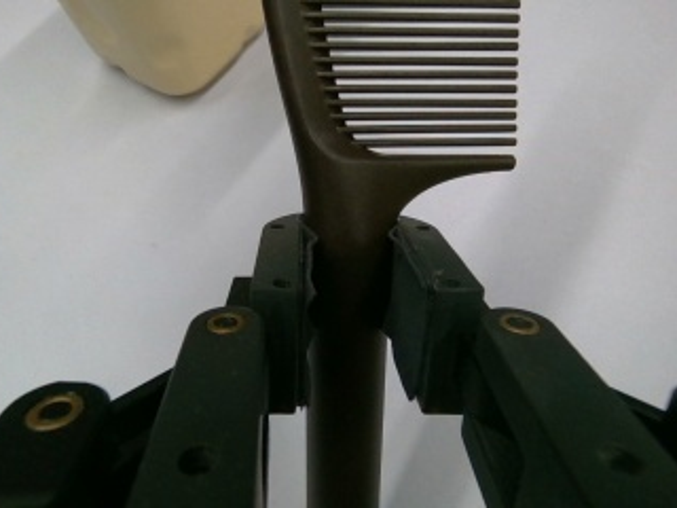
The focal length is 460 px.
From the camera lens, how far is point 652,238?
7.85 inches

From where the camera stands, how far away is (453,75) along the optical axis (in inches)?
3.78

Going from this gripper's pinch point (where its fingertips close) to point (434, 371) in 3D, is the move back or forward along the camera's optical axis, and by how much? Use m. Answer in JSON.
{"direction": "back", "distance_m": 0.031}

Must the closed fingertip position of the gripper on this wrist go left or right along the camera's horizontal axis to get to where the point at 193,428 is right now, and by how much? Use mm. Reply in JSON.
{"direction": "left", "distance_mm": 21}

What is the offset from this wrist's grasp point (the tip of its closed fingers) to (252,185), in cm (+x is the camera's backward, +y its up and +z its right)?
(-10.4, 3.5, -4.5)

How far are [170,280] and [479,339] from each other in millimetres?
157

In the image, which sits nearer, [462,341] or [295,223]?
[462,341]

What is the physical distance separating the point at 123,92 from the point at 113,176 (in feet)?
0.18

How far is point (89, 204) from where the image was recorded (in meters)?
0.22

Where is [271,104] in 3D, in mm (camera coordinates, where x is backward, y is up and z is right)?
(-234, 77, -34)

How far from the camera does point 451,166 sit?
0.10 metres

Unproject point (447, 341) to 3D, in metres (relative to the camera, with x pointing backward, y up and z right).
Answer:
(-0.079, -0.015, 0.018)

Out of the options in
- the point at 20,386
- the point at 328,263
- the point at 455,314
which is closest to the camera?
the point at 455,314

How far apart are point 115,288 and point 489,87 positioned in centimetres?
17.3

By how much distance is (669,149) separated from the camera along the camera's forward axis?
0.22m

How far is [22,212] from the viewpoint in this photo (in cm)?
21.5

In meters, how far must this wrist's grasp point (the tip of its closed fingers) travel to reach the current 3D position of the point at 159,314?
0.12

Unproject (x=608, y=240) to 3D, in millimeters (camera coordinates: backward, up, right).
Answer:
(-199, 6, 114)

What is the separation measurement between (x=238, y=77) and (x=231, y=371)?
0.708 ft

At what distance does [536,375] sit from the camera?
63 millimetres

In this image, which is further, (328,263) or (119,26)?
(119,26)

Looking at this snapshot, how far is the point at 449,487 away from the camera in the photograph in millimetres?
165

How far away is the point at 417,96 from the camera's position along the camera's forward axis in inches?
3.78

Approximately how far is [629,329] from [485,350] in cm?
14.6

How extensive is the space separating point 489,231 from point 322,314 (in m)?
0.13

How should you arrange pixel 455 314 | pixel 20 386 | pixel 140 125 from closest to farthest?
1. pixel 455 314
2. pixel 20 386
3. pixel 140 125

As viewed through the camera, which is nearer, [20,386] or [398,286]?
[398,286]
